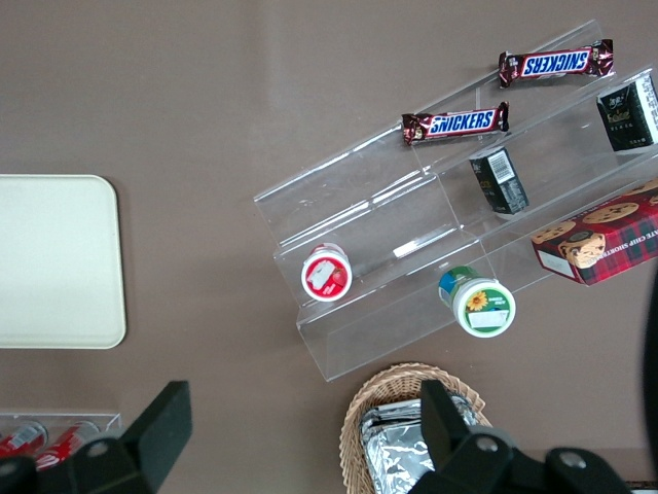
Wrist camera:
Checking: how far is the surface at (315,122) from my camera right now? I'd estimate 0.554 m.
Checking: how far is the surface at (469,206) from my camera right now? I'd estimate 0.568 m.
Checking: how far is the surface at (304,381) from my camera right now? I'd estimate 0.618 m.
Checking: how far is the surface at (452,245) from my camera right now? I'd estimate 0.556 m.
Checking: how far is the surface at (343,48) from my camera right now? I'd estimate 0.539 m.
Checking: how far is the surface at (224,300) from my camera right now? I'd estimate 0.598 m.
